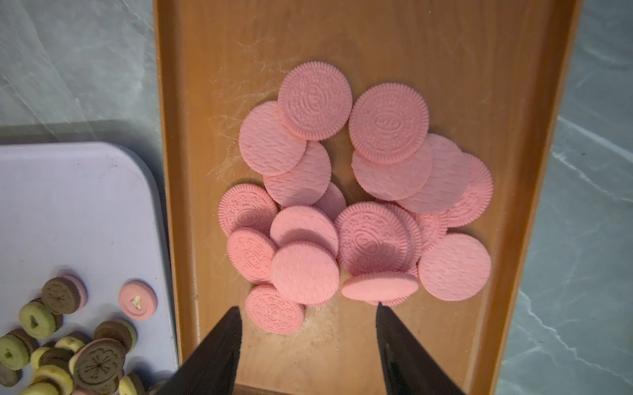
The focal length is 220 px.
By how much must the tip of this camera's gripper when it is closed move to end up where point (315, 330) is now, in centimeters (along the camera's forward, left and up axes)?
(7.1, -0.4, -4.6)

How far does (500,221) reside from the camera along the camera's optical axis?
0.14 metres

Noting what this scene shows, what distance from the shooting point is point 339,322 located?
0.16 m

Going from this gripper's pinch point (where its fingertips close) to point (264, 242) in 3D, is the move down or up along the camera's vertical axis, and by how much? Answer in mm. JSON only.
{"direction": "up", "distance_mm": 21}

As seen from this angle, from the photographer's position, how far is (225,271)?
0.17 meters

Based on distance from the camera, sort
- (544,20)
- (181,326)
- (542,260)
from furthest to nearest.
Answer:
(181,326)
(542,260)
(544,20)

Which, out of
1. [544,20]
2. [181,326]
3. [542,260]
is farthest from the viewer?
[181,326]

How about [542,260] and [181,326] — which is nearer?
[542,260]

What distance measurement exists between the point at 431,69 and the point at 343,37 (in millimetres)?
53

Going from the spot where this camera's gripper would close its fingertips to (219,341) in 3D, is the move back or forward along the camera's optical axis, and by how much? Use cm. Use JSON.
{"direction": "back", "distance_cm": 2.1}

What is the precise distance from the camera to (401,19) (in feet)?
0.41

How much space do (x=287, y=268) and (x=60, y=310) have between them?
20.1cm

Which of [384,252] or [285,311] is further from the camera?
[285,311]

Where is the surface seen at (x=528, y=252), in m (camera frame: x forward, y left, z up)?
(0.141, -0.139, -0.035)

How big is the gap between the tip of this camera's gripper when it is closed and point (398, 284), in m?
0.06

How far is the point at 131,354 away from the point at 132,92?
20.4cm

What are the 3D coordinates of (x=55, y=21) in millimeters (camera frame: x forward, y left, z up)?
(153, 176, 110)

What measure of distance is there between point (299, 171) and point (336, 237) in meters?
0.04

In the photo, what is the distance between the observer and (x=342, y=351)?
16.7 cm

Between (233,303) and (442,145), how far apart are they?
0.18m

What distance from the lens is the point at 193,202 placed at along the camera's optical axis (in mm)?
161

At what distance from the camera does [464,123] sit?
130 mm

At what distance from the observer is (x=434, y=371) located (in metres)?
0.06

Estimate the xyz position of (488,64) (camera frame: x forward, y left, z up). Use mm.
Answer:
(122, -99, 66)

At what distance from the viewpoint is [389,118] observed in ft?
0.41

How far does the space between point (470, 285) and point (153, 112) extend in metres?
0.24

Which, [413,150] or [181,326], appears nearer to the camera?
[413,150]
